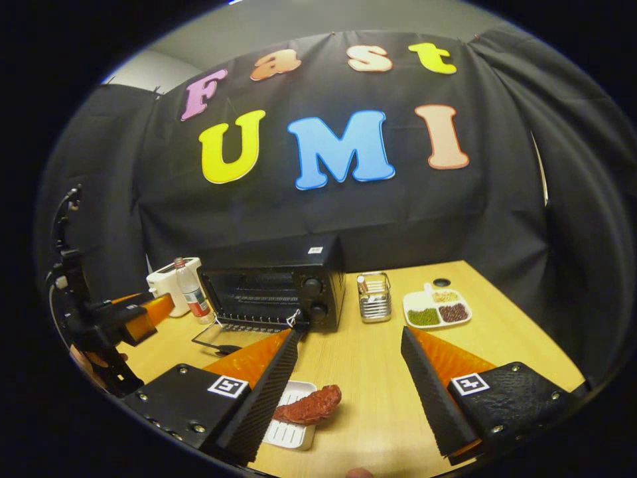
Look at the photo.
please estimate depth for the spot at pixel 212,113
I need it in cm. Number only.
70.6

please estimate depth for the white divided dish at 436,309
I need it in cm. Number only.
39.2

please estimate depth for the spot at pixel 282,213
I need it in cm. Number only.
75.1

please estimate depth for the spot at pixel 316,142
I need it in cm. Number only.
66.4

please estimate depth for the spot at pixel 362,155
I need it in cm. Number only.
64.6

please estimate depth for the spot at pixel 290,121
I need it in cm. Number only.
66.1

How far do you reckon the spot at pixel 397,322 is from the white divided dish at 436,309 (cm)? Number only.
9.5

